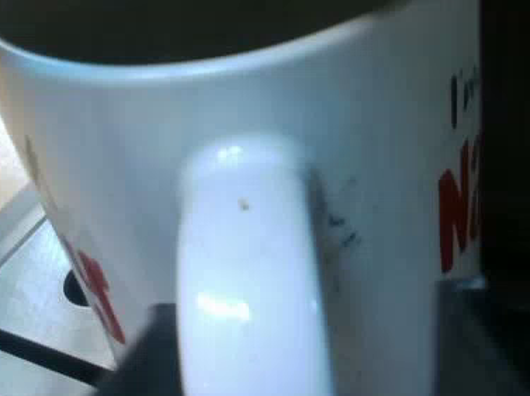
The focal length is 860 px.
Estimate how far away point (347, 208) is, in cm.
12.4
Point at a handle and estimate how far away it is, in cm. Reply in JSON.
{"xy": [259, 395], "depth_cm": 8.6}
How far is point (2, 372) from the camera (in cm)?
19.3
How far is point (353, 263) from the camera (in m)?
0.13
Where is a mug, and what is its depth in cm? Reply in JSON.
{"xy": [307, 195], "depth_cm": 10.9}
